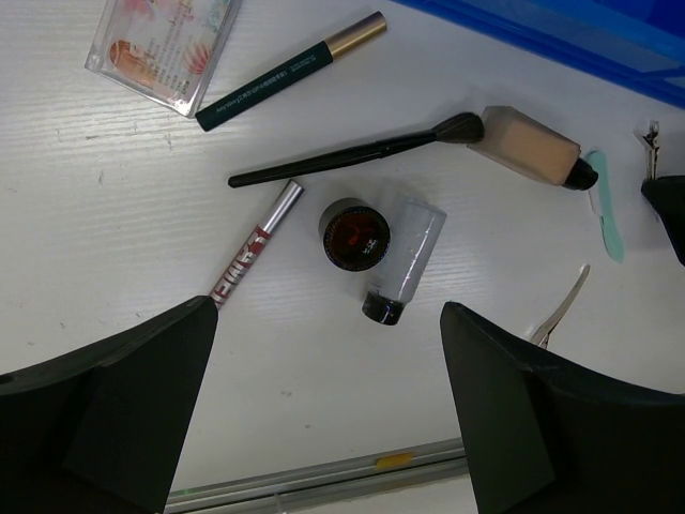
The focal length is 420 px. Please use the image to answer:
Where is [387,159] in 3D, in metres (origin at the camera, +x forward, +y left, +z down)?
(0.297, -0.032, -0.072)

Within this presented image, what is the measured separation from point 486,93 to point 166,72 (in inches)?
8.29

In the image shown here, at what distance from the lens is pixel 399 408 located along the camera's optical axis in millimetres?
375

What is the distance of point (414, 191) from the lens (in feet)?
1.014

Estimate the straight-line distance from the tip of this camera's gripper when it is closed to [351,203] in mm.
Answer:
153

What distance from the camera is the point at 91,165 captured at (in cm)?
26.5

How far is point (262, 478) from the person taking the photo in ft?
1.232

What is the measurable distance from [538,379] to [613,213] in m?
0.333

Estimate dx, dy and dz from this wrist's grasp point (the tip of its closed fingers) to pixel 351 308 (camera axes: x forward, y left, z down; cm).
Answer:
(18.3, -1.3, 2.1)

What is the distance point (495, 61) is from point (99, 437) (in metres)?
0.309

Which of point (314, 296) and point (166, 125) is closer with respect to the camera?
point (166, 125)

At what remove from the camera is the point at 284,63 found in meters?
0.258

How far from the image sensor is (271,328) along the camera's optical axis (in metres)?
0.326

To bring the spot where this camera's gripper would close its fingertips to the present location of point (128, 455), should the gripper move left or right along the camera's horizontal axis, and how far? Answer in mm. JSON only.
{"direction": "left", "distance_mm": 42}

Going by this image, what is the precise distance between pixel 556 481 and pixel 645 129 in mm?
354

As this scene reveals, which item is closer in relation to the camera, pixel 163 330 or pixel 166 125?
pixel 163 330

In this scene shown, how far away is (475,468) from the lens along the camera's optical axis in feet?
0.367

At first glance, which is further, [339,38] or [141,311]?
[141,311]

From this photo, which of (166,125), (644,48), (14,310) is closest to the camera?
(644,48)

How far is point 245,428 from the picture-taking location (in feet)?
1.160

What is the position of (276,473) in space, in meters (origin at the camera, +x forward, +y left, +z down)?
(0.377, 0.059, 0.192)

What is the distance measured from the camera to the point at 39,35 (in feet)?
0.781

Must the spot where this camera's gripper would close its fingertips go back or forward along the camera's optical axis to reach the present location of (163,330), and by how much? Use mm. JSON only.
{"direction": "back", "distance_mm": 39}

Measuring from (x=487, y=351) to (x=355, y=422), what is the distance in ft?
0.970

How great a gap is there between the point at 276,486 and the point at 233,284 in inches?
8.27

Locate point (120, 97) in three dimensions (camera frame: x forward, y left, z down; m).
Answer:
(0.256, 0.136, -0.100)

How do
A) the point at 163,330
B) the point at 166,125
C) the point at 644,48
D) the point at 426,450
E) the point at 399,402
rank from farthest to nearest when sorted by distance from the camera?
1. the point at 426,450
2. the point at 399,402
3. the point at 166,125
4. the point at 644,48
5. the point at 163,330
